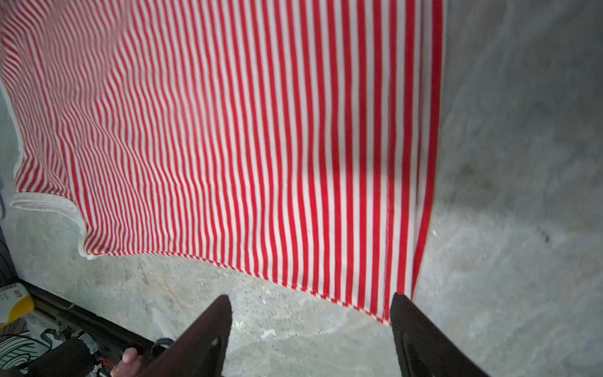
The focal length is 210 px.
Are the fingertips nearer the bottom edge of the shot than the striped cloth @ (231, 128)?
Yes.
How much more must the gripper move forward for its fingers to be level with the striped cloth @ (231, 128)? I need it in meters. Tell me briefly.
Roughly 0.119 metres ahead of the tips.
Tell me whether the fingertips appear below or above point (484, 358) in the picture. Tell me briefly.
The fingertips appear above point (484, 358) in the picture.
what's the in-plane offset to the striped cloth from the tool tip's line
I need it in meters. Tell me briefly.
The move is 0.063 metres left and 0.047 metres up.
